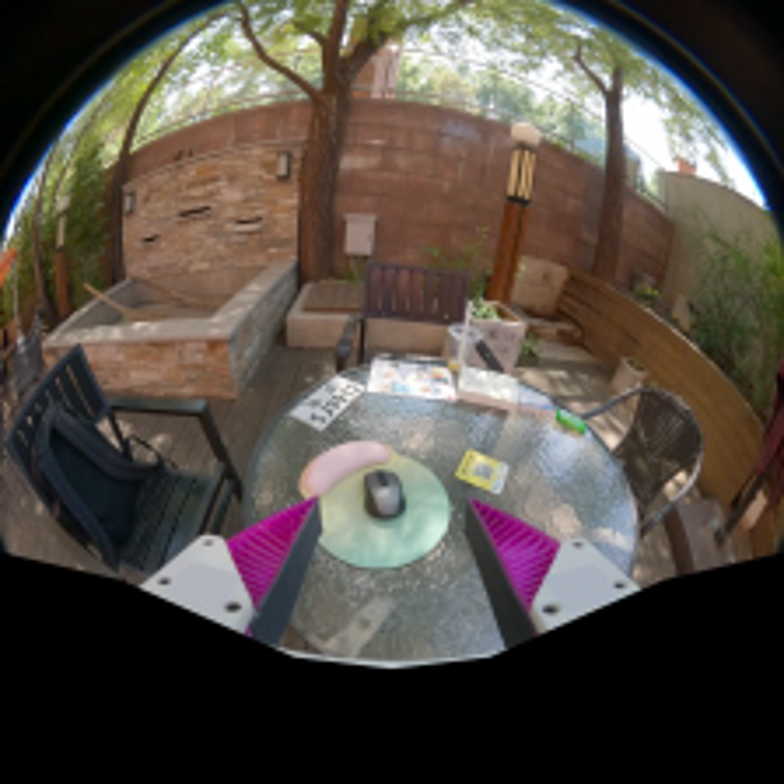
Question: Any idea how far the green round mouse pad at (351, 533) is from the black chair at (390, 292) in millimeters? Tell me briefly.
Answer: Roughly 1178 millimeters in a straight line.

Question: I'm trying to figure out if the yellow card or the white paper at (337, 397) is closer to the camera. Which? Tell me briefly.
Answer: The closer one is the yellow card.

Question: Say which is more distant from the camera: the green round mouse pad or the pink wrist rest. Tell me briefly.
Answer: That would be the pink wrist rest.

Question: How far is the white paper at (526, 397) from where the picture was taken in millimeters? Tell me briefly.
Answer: The white paper at (526, 397) sits about 728 millimeters away.

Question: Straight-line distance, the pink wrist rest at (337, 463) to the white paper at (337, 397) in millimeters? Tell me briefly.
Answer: Just about 213 millimeters.

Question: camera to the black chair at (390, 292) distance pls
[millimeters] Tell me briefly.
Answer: Its depth is about 1379 millimeters.

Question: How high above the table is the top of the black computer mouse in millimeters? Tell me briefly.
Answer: Its top is 41 millimeters up.

